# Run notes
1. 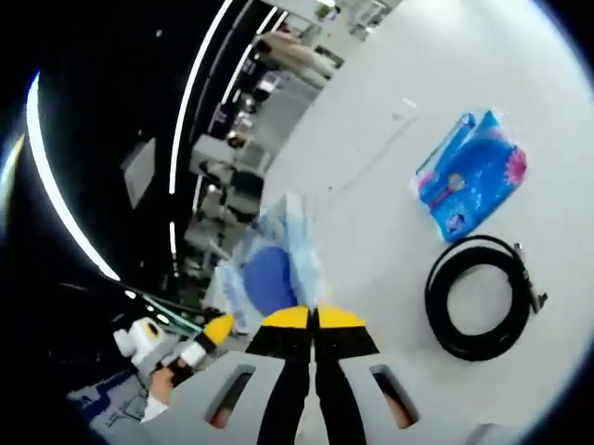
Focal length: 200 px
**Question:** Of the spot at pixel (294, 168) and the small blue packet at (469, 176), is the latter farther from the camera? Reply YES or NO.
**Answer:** NO

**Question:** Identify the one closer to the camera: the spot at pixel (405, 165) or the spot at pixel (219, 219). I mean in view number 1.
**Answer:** spot at pixel (405, 165)

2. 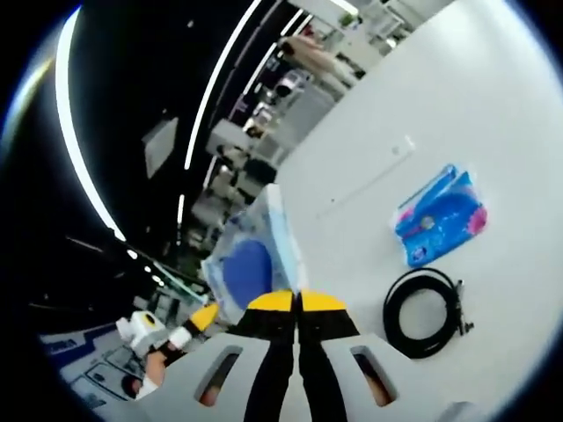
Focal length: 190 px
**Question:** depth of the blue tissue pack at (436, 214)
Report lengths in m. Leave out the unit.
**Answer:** 0.19

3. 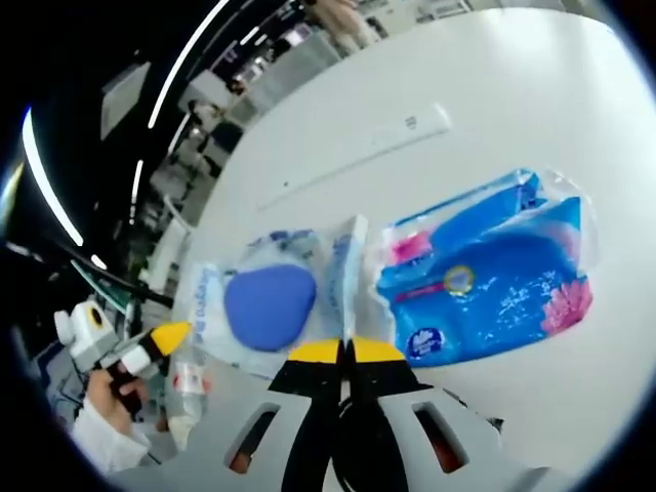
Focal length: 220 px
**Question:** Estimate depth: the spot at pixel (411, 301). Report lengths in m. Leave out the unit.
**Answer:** 0.12

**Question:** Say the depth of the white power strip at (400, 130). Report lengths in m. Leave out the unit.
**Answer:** 0.22

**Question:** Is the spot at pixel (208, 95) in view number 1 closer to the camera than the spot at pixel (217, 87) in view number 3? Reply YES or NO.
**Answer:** NO

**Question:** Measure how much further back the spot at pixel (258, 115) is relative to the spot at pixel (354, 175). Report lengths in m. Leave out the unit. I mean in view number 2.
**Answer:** 2.72

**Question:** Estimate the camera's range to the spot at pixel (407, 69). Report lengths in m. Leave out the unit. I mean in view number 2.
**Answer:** 0.37

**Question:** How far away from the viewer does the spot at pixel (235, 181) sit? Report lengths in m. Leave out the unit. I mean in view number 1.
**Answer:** 3.37

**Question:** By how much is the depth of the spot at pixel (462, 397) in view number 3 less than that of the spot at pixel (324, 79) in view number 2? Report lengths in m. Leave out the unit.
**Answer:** 2.07

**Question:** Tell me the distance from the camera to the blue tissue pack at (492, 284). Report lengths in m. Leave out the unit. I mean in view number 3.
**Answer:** 0.10

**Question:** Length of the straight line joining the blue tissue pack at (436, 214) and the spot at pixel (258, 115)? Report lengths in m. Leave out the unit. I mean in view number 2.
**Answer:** 3.50

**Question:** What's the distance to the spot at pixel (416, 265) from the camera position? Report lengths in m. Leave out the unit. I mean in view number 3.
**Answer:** 0.11

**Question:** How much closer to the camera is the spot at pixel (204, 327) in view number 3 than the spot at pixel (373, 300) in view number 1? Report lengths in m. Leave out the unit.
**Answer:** 0.04

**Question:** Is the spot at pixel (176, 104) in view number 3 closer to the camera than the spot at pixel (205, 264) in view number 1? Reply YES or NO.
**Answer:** YES

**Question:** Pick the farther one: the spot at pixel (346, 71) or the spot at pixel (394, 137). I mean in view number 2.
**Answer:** spot at pixel (346, 71)

